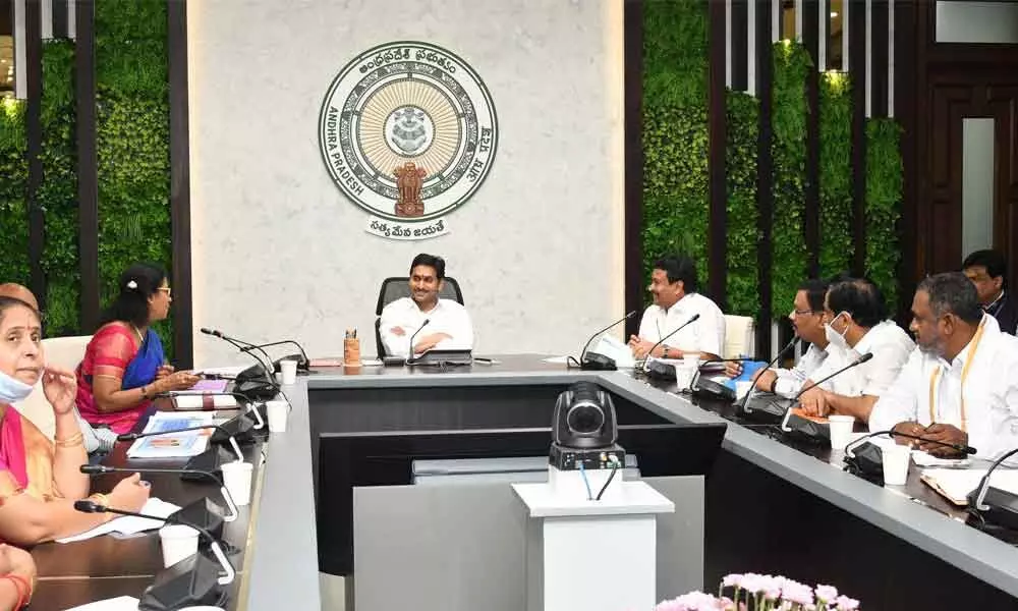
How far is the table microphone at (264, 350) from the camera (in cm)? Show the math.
Edge pixels: (240, 348), (310, 361)
Real span across the line of sight ~ 31.0 cm
Span in pixels = sqrt((310 - 240)**2 + (361 - 348)**2) = 71 px
Focal length ~ 1100 px
Depth = focal length * real span / span in pixels = 1100 * 31.0 / 71 = 480.3 cm
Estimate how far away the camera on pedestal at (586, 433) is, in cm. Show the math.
Edge pixels: (594, 383), (581, 496)
Real span across the line of sight ~ 24.5 cm
Span in pixels = sqrt((594 - 581)**2 + (496 - 383)**2) = 114 px
Depth = focal length * real span / span in pixels = 1100 * 24.5 / 114 = 236.4 cm
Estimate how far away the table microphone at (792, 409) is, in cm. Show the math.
Edge pixels: (783, 431), (869, 352)
Real span across the line of sight ~ 30.7 cm
Span in pixels = sqrt((869 - 783)**2 + (431 - 352)**2) = 117 px
Depth = focal length * real span / span in pixels = 1100 * 30.7 / 117 = 288.6 cm
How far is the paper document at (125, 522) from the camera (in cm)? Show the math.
Edge pixels: (55, 540), (180, 507)
Real span across the line of sight ~ 23.9 cm
Span in pixels = sqrt((180 - 55)**2 + (540 - 507)**2) = 129 px
Depth = focal length * real span / span in pixels = 1100 * 23.9 / 129 = 203.8 cm
